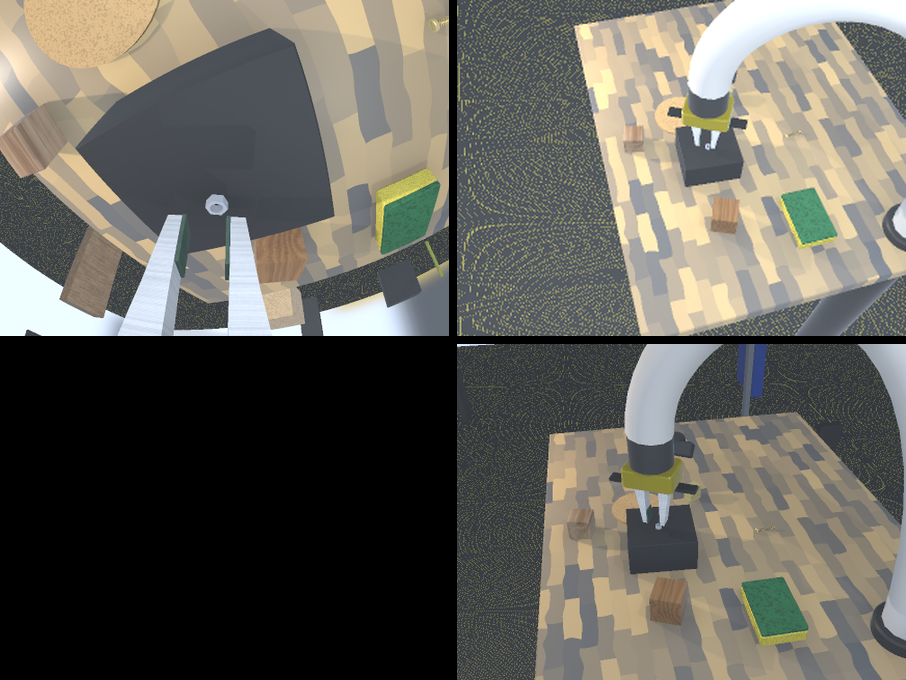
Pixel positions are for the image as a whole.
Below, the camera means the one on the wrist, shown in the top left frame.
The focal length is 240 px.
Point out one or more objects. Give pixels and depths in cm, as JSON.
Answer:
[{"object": "bolt", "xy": [436, 23], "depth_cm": 8.6}, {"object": "sponge", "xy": [405, 210], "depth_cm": 17.2}, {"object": "coaster", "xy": [91, 3], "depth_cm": 9.6}, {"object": "cube", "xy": [280, 256], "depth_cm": 18.9}, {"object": "box", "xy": [219, 144], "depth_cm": 9.6}, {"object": "nut", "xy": [216, 208], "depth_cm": 11.9}]

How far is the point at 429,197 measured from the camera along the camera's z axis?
16.1 cm

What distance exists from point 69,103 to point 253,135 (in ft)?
0.453

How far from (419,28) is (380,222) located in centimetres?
18.2

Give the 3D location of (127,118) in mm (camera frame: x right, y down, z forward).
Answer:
(-40, -20, 89)

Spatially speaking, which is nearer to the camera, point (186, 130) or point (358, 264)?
point (186, 130)

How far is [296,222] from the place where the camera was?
0.129 meters

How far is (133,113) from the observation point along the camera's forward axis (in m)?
0.089

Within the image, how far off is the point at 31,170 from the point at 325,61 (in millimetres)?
215

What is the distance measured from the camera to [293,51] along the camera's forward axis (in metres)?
0.071

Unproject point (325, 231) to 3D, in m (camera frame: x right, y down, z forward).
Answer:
(0.108, 0.068, 0.230)

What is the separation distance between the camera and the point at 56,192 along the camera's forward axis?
20.4 centimetres

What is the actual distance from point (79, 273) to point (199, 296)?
1.331 metres

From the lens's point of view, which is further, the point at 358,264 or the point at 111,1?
the point at 358,264

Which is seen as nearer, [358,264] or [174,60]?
[174,60]

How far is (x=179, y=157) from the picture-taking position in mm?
101

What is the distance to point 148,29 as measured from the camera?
4.47 inches

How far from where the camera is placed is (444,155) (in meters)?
0.162
